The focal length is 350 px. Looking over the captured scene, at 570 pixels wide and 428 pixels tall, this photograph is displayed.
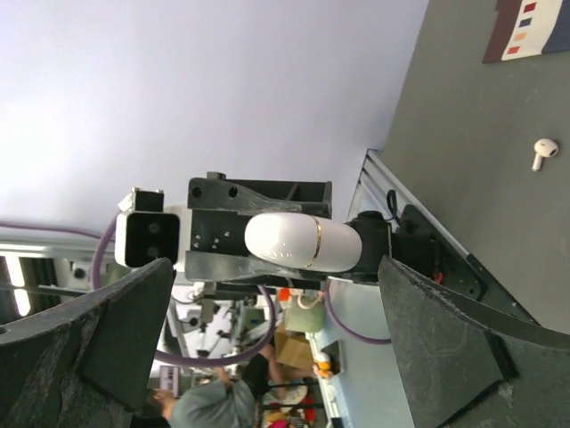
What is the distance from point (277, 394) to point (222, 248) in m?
3.06

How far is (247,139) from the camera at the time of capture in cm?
67.5

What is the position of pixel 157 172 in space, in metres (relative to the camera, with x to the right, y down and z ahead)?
(-0.249, -0.086, 0.678)

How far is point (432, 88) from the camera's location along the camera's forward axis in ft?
1.71

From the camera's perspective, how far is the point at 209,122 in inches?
25.42

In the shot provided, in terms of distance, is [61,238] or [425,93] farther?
[61,238]

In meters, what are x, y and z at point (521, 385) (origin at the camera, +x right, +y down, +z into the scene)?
(0.043, 0.030, 0.062)

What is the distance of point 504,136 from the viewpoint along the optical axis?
382 mm

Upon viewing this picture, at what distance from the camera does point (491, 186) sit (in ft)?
1.30

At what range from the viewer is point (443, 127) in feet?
1.61

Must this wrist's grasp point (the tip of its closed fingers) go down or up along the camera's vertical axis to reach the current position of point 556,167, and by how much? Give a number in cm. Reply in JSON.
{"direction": "up", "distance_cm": 6.6}

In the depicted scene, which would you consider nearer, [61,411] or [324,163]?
[61,411]

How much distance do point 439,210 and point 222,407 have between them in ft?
8.01

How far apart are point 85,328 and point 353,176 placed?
710mm

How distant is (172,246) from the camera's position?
26.2 cm

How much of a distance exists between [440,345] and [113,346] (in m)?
0.09

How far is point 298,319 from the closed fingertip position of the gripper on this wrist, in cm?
80.0

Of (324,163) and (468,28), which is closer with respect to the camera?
(468,28)

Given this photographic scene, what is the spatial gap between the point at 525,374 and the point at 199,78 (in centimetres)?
63.5

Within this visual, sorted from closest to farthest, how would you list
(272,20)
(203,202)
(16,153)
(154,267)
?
(154,267), (203,202), (272,20), (16,153)

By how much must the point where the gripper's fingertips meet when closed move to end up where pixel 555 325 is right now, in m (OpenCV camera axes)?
(0.248, 0.077, 0.163)

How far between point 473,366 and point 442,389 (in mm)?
19

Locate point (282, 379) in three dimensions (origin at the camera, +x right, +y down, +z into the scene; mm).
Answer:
(-17, 1319, 2824)

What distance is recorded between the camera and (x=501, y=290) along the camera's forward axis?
37.1cm

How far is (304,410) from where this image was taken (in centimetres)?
292.4

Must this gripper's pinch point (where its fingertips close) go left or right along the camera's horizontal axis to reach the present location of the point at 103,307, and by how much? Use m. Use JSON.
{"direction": "left", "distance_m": 0.044}

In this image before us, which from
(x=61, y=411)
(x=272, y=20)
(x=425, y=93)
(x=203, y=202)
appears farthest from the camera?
(x=272, y=20)
